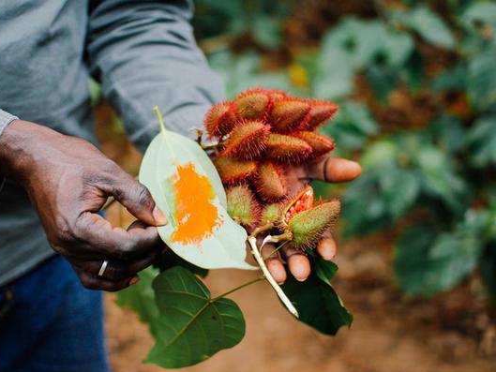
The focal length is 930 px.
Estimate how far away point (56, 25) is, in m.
0.914
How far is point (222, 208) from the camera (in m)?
0.853
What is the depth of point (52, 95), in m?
0.929
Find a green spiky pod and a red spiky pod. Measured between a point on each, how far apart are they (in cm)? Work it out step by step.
Green spiky pod: at (313, 224), depth ≈ 83.9 cm
Red spiky pod: at (246, 140), depth ≈ 88.0 cm
Gap across the image ≈ 9.8 cm
Depth gap = 88.0 − 83.9 = 4.1 cm
Distance = √(gap across the image² + depth gap²) = √(9.8² + 4.1²) = 10.6 cm
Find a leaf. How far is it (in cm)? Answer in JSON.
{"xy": [192, 202], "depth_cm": 84.3}
